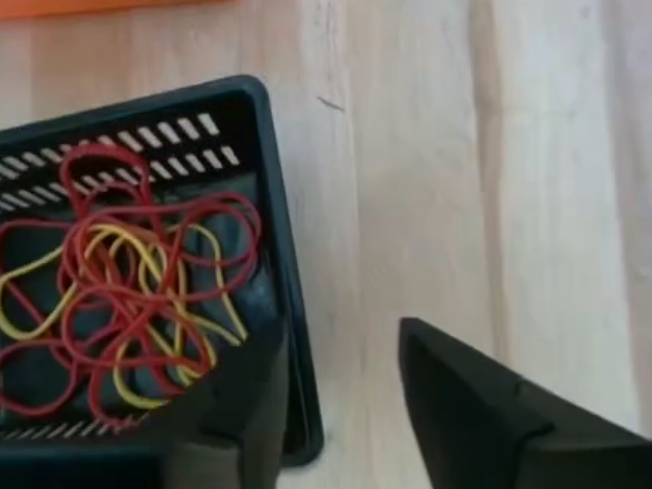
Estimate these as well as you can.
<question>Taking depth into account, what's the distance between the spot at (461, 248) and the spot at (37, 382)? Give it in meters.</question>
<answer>About 0.185 meters.</answer>
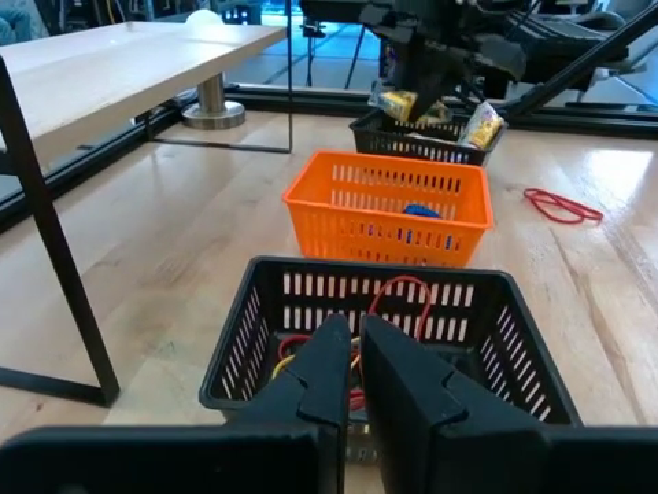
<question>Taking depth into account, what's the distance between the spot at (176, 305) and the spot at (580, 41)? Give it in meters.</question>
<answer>About 0.817 meters.</answer>
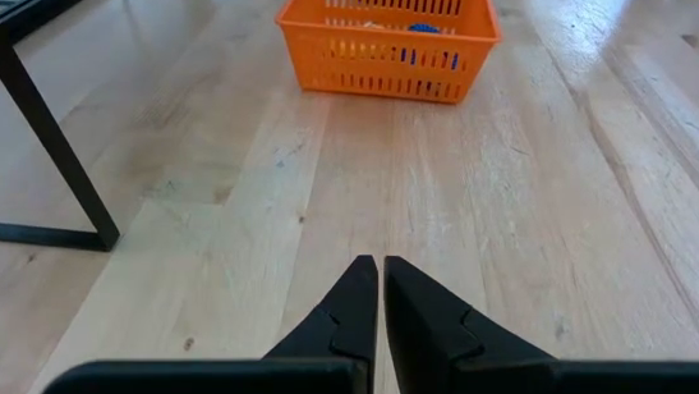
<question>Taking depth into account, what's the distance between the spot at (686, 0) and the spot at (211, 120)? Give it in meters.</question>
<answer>About 0.581 meters.</answer>
